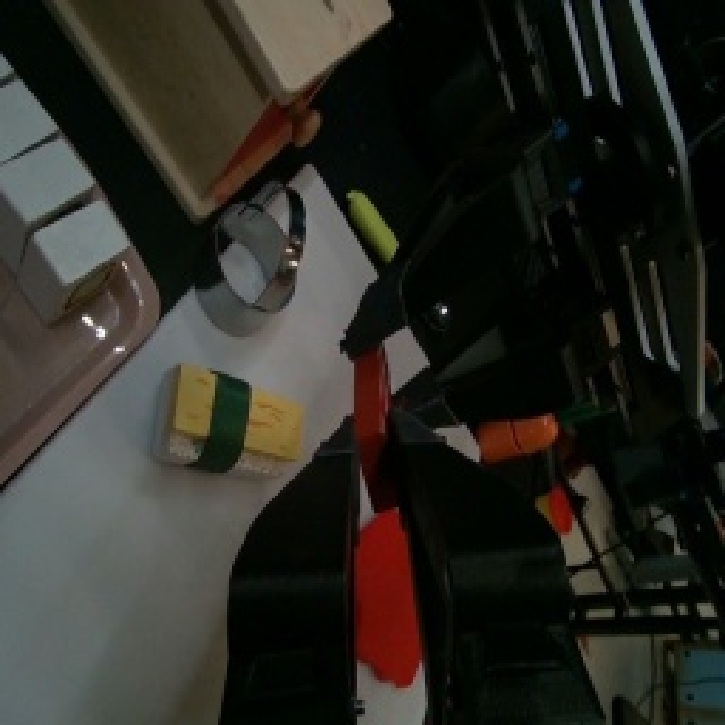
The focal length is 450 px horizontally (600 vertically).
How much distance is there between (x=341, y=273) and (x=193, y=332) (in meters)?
0.133

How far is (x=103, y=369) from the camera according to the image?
0.696 feet

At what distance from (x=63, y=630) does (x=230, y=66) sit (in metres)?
0.208

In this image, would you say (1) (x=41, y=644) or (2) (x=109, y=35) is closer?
(1) (x=41, y=644)

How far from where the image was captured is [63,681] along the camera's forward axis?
18.1cm

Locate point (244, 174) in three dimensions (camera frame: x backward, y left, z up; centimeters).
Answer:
(-30.5, 8.2, 9.9)

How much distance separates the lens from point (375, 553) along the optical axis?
0.299 metres

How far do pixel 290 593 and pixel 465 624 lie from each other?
0.028 m

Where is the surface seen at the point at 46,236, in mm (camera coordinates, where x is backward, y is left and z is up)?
(-184, 133, 41)

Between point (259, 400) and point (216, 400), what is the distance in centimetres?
2.4

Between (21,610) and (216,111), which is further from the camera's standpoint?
(216,111)

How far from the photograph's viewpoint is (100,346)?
8.60 inches

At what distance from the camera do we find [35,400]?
0.196 meters

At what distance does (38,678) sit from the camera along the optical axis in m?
0.176

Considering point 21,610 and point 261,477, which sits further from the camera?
point 261,477

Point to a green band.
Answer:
(227, 420)

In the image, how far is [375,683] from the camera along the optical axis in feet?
0.939

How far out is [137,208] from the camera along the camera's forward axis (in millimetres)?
253
